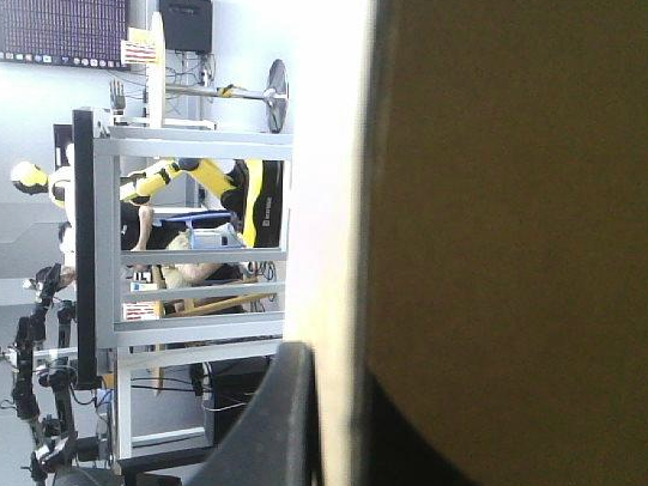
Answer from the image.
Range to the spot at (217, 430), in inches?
That's 108.6 inches.
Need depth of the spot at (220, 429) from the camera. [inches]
Roughly 108.8 inches.
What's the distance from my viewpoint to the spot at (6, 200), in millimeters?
Around 4480 millimeters.
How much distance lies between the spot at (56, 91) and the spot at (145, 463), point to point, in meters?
Best guess: 3.528 meters.
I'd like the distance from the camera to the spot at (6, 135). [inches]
The camera is 173.0 inches from the spot at (6, 135).
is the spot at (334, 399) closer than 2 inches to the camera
no
